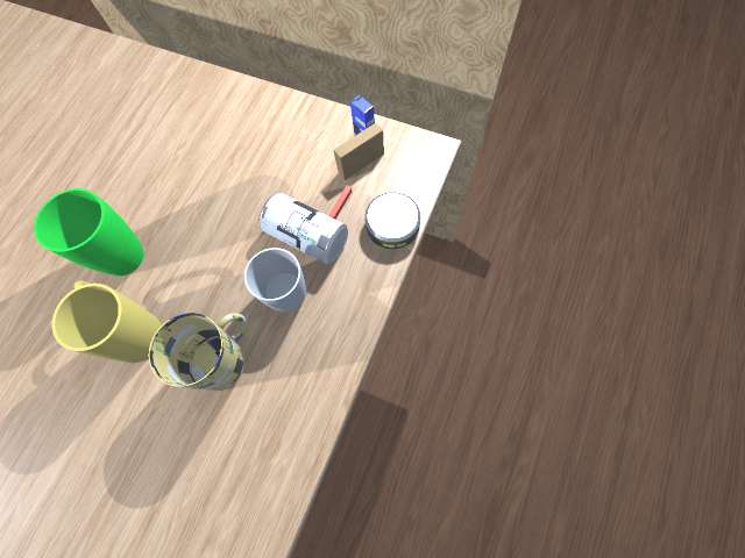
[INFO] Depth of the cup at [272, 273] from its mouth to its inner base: 0.07 m
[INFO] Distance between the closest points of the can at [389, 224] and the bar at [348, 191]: 0.05 m
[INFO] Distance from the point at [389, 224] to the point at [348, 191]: 0.10 m
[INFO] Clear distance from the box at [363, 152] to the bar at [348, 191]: 0.02 m
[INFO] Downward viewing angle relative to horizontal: 70°
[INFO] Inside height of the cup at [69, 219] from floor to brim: 0.13 m
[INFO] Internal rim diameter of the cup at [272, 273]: 0.07 m
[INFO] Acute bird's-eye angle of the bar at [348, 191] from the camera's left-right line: 63°
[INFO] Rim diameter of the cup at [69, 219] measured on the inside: 0.09 m
